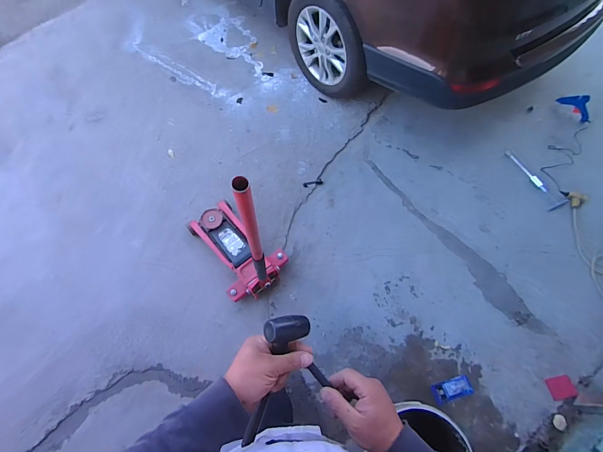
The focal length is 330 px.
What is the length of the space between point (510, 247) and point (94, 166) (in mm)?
2388

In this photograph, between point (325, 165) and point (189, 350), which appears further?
point (325, 165)

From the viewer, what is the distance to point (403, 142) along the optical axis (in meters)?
2.010

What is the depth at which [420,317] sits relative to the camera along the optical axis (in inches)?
58.68

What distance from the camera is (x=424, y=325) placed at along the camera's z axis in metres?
1.472

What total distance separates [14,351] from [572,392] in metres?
2.523

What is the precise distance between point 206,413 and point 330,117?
1952 mm

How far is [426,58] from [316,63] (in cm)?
75.6

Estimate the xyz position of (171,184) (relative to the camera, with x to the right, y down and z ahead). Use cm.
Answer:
(-75.8, -24.5, 191.4)

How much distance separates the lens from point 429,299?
152.6 cm

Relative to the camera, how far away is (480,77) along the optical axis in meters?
1.537

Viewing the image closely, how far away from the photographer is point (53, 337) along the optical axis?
1.601 m

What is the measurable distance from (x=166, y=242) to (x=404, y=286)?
1.243 meters

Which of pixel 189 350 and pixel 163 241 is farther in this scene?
pixel 163 241

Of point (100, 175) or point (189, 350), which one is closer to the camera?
point (189, 350)

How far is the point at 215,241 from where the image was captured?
64.03 inches

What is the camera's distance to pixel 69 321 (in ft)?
5.297

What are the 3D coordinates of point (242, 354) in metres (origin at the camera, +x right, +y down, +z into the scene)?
(-0.084, 0.182, 0.465)

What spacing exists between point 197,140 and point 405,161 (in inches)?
50.31

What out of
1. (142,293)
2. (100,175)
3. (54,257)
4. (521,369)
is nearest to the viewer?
(521,369)

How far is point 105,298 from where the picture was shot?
1631 mm

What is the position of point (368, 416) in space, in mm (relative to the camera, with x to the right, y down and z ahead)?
(91, 258, 445)

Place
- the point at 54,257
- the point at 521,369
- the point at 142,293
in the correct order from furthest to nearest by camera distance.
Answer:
the point at 54,257, the point at 142,293, the point at 521,369
